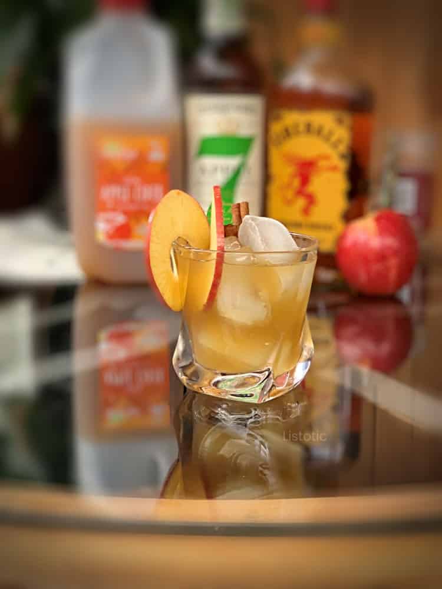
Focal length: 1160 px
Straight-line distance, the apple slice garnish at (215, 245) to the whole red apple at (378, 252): 36.4 cm.
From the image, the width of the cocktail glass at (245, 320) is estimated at 8.7 cm.
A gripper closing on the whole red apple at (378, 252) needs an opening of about 7.6 cm.
